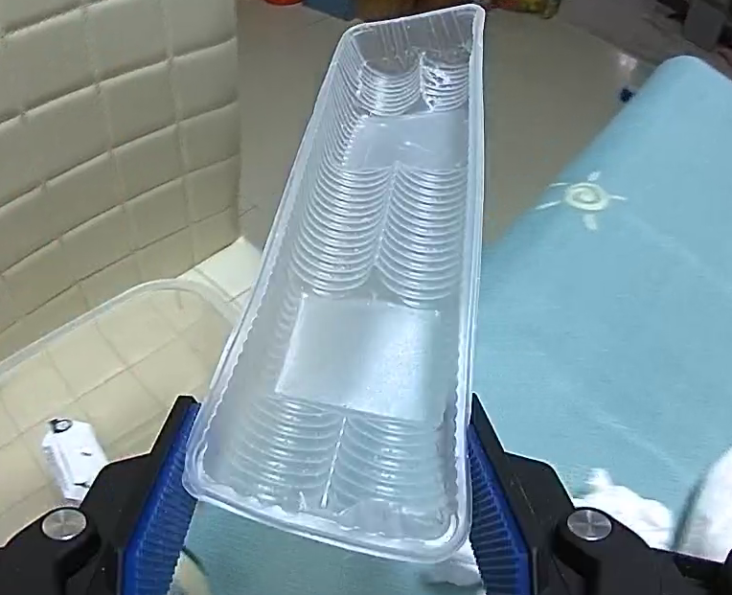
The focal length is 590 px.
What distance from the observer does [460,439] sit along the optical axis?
10.9 centimetres

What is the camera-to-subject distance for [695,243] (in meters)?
0.27

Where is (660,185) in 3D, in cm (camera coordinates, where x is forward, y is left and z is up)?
(29.5, -16.4, 6.0)

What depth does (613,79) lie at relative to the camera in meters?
1.98

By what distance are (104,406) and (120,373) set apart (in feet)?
0.11

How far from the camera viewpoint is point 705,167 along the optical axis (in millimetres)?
317

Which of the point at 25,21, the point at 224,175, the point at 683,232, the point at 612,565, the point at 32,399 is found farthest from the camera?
the point at 224,175

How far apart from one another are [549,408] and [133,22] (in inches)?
15.18

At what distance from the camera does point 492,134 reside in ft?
5.33

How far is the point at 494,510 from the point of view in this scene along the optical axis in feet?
0.28

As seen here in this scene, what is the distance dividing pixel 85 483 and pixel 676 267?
371mm

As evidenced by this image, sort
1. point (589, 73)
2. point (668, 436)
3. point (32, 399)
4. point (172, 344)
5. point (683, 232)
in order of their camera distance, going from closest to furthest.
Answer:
point (668, 436) < point (683, 232) < point (32, 399) < point (172, 344) < point (589, 73)

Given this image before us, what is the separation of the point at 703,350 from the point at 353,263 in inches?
6.79

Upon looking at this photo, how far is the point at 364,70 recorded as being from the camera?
0.20 meters

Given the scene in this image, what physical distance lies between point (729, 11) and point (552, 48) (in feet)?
3.98

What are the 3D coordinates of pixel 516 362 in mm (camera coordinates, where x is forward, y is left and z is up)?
(212, -55, -24)

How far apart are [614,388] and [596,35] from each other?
2.50 meters

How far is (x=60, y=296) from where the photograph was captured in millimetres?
494

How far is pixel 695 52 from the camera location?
7.702 ft

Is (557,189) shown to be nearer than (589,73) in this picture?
Yes

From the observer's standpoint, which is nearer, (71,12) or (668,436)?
(668,436)

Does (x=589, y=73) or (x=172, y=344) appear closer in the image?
(x=172, y=344)

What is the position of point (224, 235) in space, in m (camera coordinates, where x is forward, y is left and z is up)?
(0.623, 0.152, 0.067)
